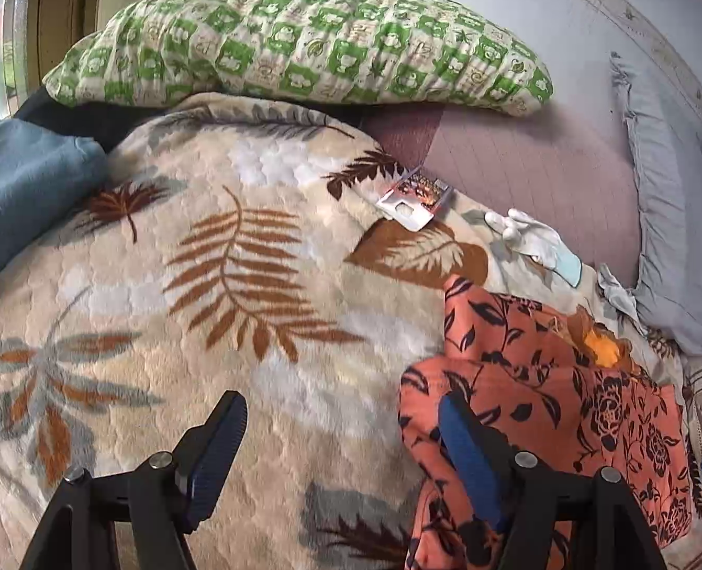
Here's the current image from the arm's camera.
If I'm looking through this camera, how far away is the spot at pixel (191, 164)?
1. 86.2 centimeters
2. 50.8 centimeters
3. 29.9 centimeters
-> 3
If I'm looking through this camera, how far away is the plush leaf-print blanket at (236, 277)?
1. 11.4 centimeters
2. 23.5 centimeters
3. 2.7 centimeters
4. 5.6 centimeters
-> 2
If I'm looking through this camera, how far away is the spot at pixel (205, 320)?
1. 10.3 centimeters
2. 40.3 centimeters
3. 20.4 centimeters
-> 3
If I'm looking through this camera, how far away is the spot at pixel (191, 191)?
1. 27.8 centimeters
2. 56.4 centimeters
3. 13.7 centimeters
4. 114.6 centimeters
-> 1
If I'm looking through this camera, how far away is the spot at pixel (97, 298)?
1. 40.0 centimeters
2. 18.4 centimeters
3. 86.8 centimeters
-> 2
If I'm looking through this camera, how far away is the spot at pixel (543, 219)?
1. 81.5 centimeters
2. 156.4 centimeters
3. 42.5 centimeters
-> 3
